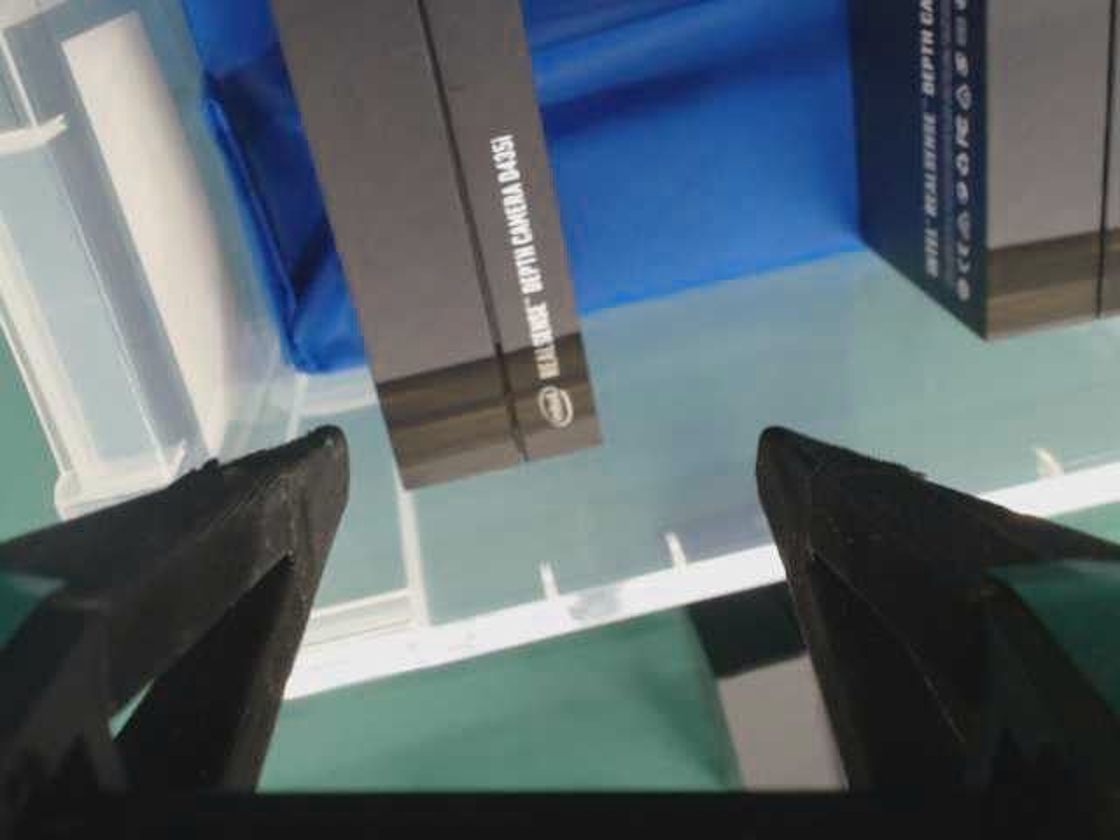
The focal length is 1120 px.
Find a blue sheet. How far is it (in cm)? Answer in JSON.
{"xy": [702, 123], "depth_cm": 35.1}
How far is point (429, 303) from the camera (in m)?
0.266
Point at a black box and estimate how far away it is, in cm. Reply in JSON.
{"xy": [413, 88], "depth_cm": 24.6}
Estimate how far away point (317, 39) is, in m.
0.239
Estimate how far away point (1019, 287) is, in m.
0.286
